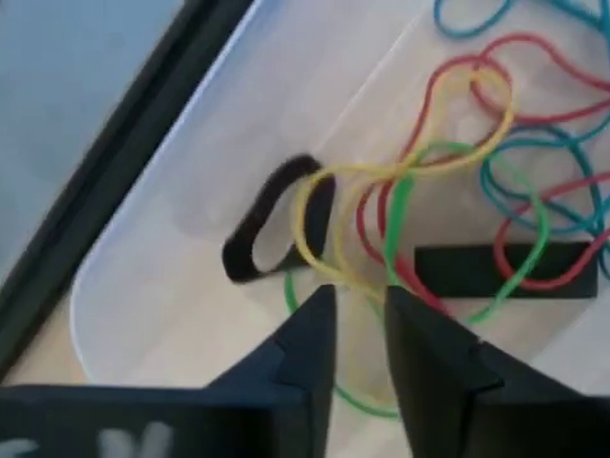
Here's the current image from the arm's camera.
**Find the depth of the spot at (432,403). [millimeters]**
Depth: 70 mm.

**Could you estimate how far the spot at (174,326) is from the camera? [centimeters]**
Roughly 19.0 cm.

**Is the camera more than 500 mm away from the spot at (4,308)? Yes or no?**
No.

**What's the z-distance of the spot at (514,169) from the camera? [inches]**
Looks like 5.8 in.

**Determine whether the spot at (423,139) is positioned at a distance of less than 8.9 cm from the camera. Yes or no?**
No.

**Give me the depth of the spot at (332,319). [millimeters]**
84 mm.

